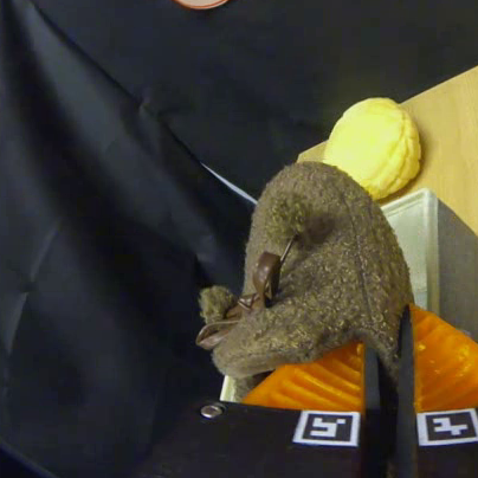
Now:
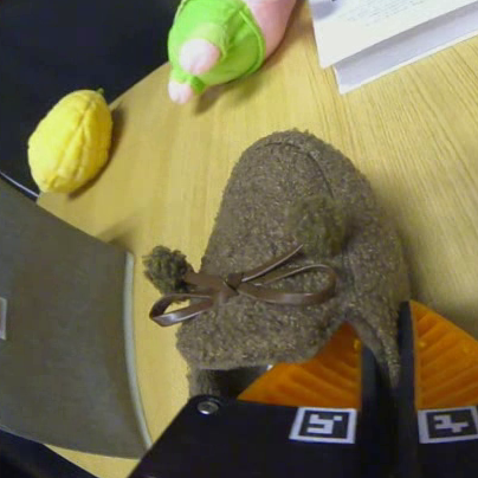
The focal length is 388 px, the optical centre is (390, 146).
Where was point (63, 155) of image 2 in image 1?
[384, 165]
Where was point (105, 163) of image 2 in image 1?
[417, 175]
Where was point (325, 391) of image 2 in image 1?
on the gripper
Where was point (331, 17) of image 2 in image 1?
out of view
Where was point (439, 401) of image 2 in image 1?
on the gripper
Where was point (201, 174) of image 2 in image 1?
out of view
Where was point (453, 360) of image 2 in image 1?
on the gripper
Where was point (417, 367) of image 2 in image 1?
on the gripper
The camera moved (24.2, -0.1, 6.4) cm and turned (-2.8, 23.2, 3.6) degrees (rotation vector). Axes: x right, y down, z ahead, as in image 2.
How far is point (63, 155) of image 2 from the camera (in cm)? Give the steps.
Same point in image 1: (384, 165)
Lens distortion: too large to triangulate
Depth: about 39.4 cm
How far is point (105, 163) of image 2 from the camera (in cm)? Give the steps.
Same point in image 1: (417, 175)
Lens distortion: too large to triangulate
Depth: about 47.1 cm
